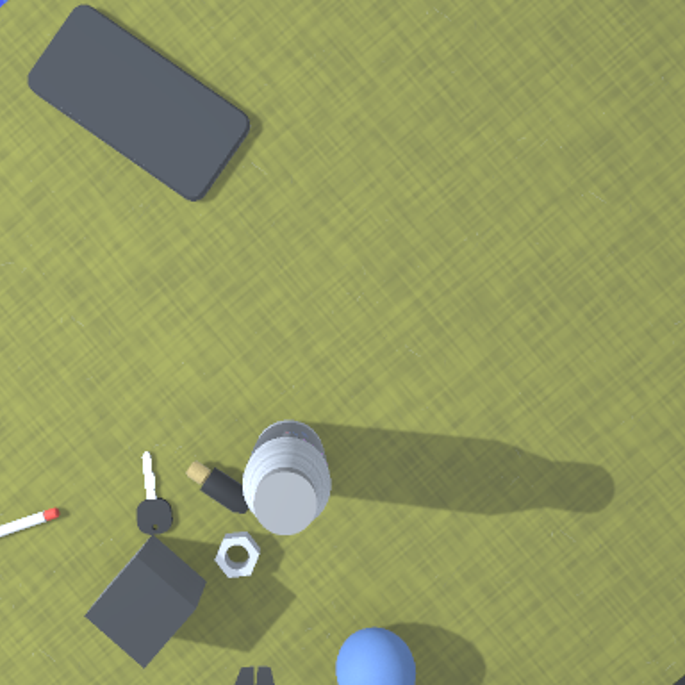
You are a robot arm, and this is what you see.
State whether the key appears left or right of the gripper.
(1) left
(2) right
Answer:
(1)
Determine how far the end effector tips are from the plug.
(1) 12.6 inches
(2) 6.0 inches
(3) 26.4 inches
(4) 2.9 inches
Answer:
(1)
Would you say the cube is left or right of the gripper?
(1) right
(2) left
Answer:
(2)
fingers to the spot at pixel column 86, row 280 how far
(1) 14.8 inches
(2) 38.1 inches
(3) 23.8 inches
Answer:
(1)
